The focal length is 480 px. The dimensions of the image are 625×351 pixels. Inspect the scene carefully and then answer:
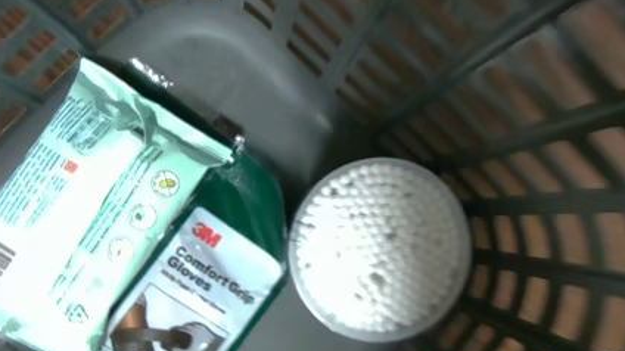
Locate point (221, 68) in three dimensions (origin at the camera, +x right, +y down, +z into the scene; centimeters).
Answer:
(-5.0, -6.0, 28.5)

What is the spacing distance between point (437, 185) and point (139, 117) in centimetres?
15.6

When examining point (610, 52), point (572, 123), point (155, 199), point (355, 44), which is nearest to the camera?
point (610, 52)

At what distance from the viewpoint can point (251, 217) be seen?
0.906ft

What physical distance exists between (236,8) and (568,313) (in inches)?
8.88

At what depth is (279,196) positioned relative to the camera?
0.276 m

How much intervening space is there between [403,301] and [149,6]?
199mm

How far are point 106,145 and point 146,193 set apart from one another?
0.031m

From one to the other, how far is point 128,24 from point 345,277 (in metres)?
0.174

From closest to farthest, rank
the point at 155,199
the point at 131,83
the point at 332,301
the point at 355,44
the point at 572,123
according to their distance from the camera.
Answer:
the point at 572,123 → the point at 332,301 → the point at 355,44 → the point at 155,199 → the point at 131,83

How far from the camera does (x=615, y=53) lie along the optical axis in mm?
132

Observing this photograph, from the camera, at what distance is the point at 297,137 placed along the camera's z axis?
11.24 inches

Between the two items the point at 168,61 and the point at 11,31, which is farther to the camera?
the point at 168,61

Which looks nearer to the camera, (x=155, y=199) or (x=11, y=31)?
(x=11, y=31)

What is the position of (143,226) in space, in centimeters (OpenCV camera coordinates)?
(-8.2, 2.6, 24.7)

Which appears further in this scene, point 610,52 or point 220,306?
point 220,306

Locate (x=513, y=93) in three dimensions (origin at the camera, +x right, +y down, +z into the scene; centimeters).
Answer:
(7.7, -3.1, 17.8)

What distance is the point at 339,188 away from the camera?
0.211 meters

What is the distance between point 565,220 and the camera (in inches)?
7.74

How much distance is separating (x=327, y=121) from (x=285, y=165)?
0.036 metres

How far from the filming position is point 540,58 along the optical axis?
0.156m

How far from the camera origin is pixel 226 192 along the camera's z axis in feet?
0.908

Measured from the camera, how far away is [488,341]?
0.213 meters
